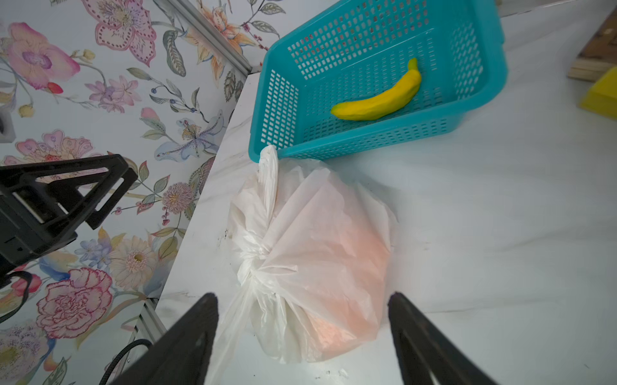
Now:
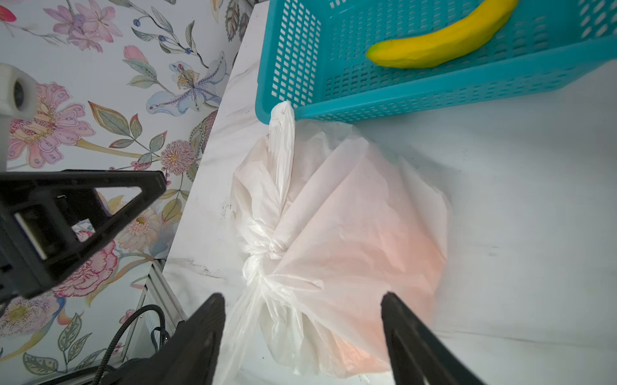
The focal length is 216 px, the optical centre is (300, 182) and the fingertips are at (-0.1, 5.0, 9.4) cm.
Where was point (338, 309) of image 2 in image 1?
[311, 292]
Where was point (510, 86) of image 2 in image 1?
[417, 130]
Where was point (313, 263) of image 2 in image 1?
[291, 256]
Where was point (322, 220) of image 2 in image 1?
[297, 226]
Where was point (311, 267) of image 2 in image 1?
[289, 258]
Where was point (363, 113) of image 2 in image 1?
[329, 152]
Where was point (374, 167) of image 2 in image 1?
[333, 187]
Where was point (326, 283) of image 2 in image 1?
[299, 267]
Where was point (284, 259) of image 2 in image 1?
[270, 256]
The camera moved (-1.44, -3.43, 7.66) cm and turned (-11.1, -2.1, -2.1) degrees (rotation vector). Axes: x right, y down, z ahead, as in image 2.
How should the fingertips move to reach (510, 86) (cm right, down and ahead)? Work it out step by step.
Match in image 1: (417, 130)
Lens distortion: small
Without the rotation = (417, 130) rotated by (11.1, 2.1, 2.1) degrees = (439, 86)
Disparity in x = 439 − 510 = -71 px
Pixels from centre = 439 − 300 = 139 px
Depth = (focal length × move right − pixels from centre × move ahead) / disparity = (216 × (-1.44) − 139 × 7.66) / (-71) = (-311.04 − 1064.74) / (-71) = -1375.78 / (-71) = 19.4 cm
Right of the camera ≈ 19.0 cm
Down from the camera ≈ -8.1 cm
From the fingertips = (right, down, depth) − fingertips = (19.0, -8.1, 19.4) − (-0.1, 5.0, 9.4) = (19.1, -13.1, 10.0) cm
If I closed now, would that point be between the fingertips? no
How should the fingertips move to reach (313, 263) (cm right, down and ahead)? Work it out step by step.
Match in image 1: (291, 256)
Lens distortion: small
Without the rotation = (291, 256) rotated by (11.1, 2.1, 2.1) degrees = (297, 211)
Disparity in y = 211 − 263 = -52 px
Pixels from centre = 211 − 182 = 29 px
Depth = (focal length × move down − pixels from centre × move ahead) / disparity = (216 × (-3.43) − 29 × 7.66) / (-52) = (-740.88 − 222.14) / (-52) = -963.02 / (-52) = 18.5 cm
Right of the camera ≈ 1.1 cm
Down from the camera ≈ 6.5 cm
From the fingertips = (right, down, depth) − fingertips = (1.1, 6.5, 18.5) − (-0.1, 5.0, 9.4) = (1.2, 1.5, 9.1) cm
If I closed now, would that point be between the fingertips? no
